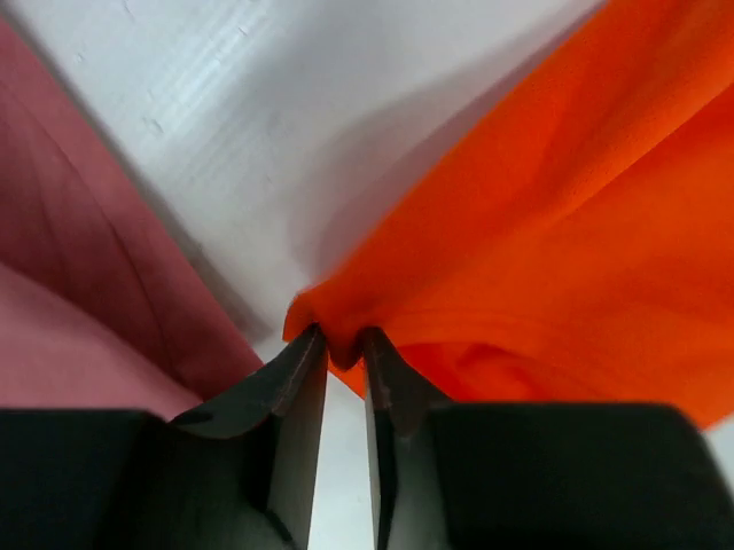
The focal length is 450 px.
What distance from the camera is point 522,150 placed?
0.493ft

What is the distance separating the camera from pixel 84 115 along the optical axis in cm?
15.2

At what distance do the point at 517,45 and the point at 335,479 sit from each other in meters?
0.235

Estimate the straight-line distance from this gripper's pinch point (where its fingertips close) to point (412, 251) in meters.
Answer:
0.036

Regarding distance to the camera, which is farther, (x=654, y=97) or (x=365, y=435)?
(x=365, y=435)

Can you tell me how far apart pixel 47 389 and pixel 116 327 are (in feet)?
0.114

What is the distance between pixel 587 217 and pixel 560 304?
0.116 feet

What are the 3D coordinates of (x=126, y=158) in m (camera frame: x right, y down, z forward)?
(-0.085, -0.045, 0.160)

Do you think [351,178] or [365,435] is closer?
[351,178]

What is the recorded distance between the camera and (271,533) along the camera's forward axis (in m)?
0.071

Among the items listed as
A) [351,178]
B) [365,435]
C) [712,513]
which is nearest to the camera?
[712,513]

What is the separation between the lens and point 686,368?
178mm

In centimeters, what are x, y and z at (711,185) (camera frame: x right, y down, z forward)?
(12.1, -3.4, 15.4)

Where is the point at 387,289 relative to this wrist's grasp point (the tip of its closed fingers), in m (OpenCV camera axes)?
(0.014, -0.014, 0.006)

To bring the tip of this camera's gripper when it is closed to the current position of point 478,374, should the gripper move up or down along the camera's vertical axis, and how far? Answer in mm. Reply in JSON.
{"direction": "down", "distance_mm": 22}

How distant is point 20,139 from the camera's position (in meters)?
0.140

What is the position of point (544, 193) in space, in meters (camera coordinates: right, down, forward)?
(0.063, -0.031, 0.154)

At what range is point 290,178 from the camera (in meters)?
0.169

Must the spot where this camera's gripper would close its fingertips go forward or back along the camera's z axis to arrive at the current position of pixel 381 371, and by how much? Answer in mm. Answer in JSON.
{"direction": "back", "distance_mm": 50}

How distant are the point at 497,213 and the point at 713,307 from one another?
9.5 centimetres

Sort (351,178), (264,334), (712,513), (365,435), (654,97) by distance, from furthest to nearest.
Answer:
(365,435) > (264,334) > (351,178) > (654,97) > (712,513)

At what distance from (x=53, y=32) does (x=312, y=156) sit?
8.9cm

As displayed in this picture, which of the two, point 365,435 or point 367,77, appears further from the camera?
point 365,435

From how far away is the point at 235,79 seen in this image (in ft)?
0.494

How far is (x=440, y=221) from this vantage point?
0.504ft

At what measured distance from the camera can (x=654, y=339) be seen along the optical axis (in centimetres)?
17.6

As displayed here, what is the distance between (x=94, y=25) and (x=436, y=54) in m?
0.110
